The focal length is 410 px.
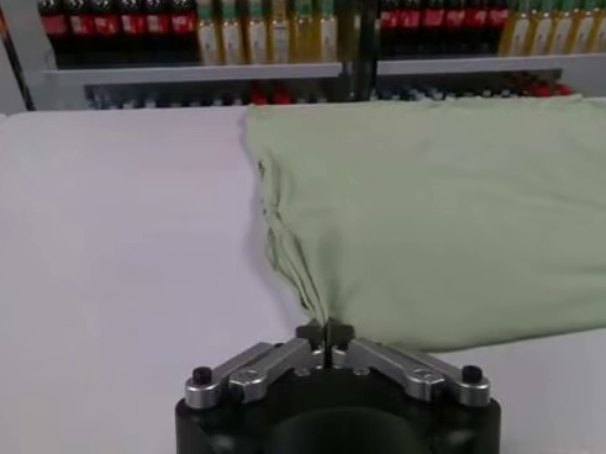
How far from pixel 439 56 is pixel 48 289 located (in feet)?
4.42

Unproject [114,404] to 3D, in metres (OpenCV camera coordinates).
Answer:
(-0.098, 0.092, 0.208)

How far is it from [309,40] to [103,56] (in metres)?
0.62

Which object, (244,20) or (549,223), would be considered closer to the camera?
(549,223)

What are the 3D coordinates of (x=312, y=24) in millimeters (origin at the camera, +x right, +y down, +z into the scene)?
(30, -616, 1243)

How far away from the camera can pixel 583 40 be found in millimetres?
1347

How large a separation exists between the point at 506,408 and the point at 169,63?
1292mm

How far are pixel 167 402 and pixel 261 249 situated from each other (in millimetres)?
139

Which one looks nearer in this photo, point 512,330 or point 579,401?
point 579,401

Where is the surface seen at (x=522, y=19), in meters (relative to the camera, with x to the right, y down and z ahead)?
(0.695, -0.656, 1.293)

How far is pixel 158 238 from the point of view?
0.33 meters

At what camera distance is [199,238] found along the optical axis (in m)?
0.33

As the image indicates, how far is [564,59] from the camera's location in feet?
4.42

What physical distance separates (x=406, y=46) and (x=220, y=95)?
2.201 ft

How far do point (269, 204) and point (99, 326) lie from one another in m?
0.17

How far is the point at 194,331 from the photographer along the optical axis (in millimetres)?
251

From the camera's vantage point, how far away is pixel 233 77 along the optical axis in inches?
49.18

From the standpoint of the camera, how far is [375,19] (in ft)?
3.78

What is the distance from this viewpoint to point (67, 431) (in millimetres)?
195

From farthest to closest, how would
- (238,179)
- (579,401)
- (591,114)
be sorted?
(591,114)
(238,179)
(579,401)

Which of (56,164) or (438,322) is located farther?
(56,164)

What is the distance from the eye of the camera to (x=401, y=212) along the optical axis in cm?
36.1

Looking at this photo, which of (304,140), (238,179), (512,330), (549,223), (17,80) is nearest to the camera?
(512,330)
